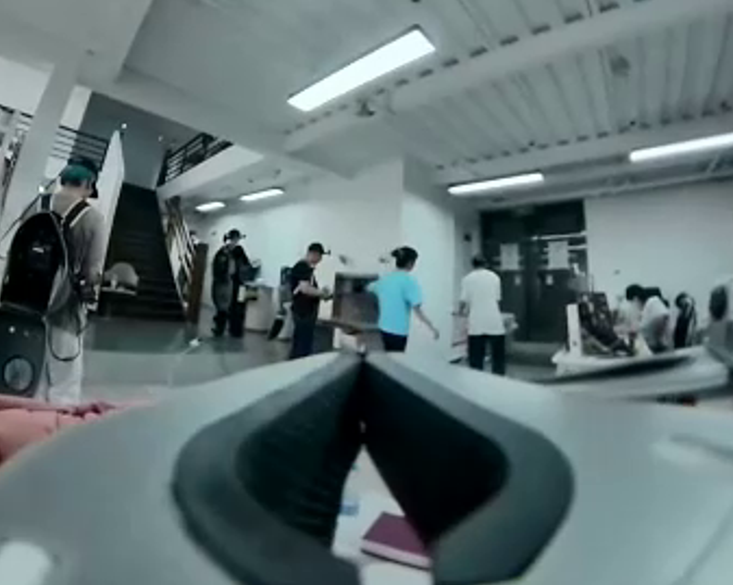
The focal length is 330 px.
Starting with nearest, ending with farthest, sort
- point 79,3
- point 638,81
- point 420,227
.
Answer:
point 79,3 < point 638,81 < point 420,227

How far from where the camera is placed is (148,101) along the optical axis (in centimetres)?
236.3

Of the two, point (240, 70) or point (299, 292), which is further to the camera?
point (299, 292)

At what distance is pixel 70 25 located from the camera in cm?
141.7

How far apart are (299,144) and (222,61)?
1.32 meters

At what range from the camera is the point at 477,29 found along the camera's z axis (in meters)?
1.64

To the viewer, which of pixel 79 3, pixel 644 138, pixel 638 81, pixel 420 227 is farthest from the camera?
pixel 420 227

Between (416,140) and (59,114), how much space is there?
11.867ft

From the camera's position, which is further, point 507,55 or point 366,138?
point 366,138

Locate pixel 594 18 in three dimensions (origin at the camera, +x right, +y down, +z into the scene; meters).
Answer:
(1.487, -1.568, 1.339)

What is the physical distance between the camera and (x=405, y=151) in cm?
373.7

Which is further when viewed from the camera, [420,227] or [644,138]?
[420,227]

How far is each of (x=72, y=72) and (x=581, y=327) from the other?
4.43m

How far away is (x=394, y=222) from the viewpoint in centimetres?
382.4

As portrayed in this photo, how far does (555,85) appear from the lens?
2.17m

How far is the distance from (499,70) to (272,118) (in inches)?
92.34

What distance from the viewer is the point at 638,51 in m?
1.57

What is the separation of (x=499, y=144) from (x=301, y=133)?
2.27 m

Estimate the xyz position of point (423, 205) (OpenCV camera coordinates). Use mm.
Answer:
(736, -1087, 4075)

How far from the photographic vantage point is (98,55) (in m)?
1.85

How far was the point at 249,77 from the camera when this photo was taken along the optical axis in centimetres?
231.4

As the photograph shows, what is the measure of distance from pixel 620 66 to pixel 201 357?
4.43 m

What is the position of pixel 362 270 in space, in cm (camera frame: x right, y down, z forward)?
(-5.1, -26.3, 410.8)
